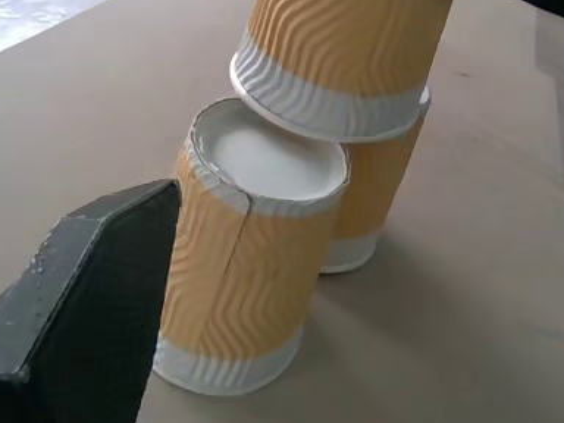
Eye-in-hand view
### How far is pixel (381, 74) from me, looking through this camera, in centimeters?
approximately 18.3cm

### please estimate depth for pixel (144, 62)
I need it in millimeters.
approximately 346mm

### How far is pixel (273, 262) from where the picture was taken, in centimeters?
approximately 17.9cm

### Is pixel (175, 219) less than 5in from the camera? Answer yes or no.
yes

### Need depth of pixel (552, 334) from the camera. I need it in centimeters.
approximately 27.5cm

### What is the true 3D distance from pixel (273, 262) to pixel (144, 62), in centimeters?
approximately 21.2cm

